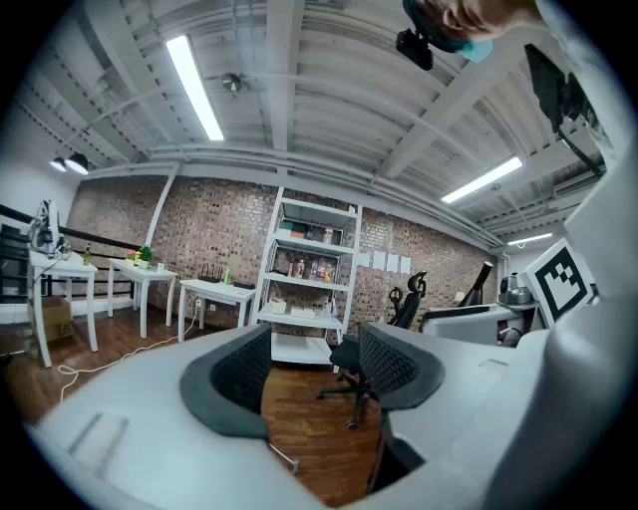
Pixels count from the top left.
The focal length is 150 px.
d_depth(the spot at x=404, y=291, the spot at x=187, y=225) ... 1.8 ft
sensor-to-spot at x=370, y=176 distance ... 6.4 ft
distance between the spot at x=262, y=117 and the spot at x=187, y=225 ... 6.3 ft
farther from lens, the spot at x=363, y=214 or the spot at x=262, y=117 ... the spot at x=363, y=214
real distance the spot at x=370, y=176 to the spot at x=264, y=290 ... 7.2 ft
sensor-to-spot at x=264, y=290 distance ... 6.5 ft
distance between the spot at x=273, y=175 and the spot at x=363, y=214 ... 5.3 ft
